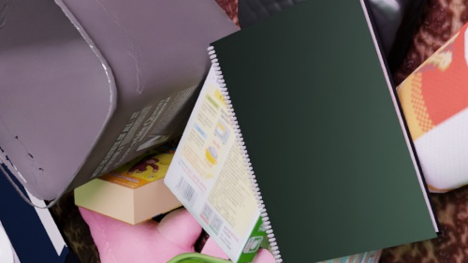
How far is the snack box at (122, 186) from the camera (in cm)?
93.3
